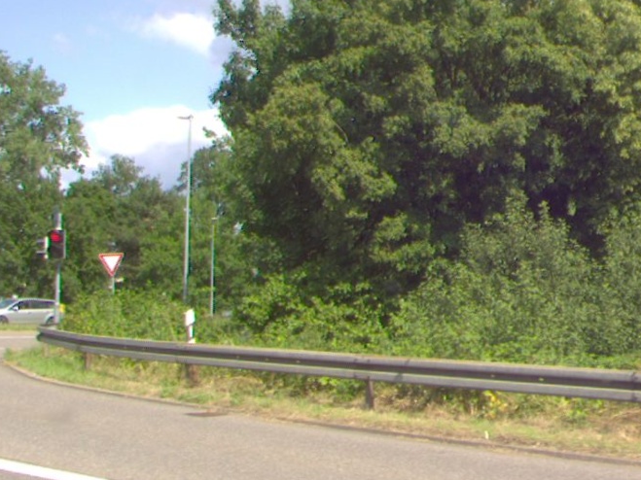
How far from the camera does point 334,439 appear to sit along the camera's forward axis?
10.5 meters

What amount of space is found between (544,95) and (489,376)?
603 inches

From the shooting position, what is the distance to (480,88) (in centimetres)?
2620

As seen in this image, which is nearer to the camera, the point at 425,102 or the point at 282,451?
the point at 282,451

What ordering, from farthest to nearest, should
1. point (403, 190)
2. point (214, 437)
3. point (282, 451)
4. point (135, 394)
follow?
point (403, 190), point (135, 394), point (214, 437), point (282, 451)

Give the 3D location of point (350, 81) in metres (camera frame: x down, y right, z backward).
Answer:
(-4.49, 0.95, -28.67)

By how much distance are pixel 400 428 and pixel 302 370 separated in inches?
91.5

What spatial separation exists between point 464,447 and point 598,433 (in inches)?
55.9

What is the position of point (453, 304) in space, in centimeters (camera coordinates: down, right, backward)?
(130, 278, -1991)

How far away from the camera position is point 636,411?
10356 mm

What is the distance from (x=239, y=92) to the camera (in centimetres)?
3322

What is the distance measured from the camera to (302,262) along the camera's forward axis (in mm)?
29608

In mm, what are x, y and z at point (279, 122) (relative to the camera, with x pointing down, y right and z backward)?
(-2633, -850, -23221)

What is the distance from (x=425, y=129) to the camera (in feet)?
75.4

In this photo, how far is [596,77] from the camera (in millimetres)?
24004

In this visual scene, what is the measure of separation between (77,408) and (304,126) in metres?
11.2

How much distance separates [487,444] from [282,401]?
384 centimetres

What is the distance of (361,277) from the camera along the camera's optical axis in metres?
24.9

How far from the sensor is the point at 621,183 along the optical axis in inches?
953

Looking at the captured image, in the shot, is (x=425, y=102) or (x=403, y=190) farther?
(x=403, y=190)

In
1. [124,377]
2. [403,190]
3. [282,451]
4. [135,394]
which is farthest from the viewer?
[403,190]

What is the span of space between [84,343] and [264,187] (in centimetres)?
1268
